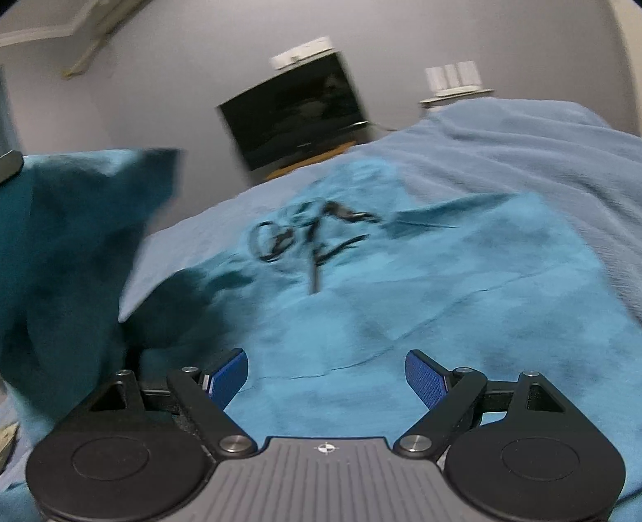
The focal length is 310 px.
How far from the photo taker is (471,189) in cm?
38.9

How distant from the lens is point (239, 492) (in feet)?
0.140

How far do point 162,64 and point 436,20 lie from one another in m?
1.709

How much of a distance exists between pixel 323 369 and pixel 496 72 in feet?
6.351

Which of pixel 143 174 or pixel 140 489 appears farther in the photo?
pixel 143 174

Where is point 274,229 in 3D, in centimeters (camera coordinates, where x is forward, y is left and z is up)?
(45.0, 6.9, 4.7)

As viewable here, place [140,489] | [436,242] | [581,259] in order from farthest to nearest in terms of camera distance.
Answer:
[436,242], [581,259], [140,489]

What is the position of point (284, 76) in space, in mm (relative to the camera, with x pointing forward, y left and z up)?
(1428, 199, 983)

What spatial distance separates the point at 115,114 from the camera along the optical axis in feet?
5.650

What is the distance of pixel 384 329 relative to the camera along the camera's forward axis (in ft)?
0.813

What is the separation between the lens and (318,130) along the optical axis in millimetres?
1574

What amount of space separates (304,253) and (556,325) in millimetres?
310

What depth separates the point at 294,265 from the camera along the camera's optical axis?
0.392 metres

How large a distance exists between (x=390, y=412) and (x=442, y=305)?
4.05 inches

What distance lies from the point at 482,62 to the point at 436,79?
0.325 meters

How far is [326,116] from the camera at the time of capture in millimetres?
1530

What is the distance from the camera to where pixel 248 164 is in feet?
5.578

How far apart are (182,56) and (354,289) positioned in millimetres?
2035

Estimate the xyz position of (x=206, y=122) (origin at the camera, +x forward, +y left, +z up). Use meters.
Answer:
(1.742, 0.734, 0.890)

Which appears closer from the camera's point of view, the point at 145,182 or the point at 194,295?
the point at 145,182

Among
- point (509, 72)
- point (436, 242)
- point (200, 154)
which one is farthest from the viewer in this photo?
point (200, 154)

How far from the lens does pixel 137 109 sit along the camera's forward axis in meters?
1.705
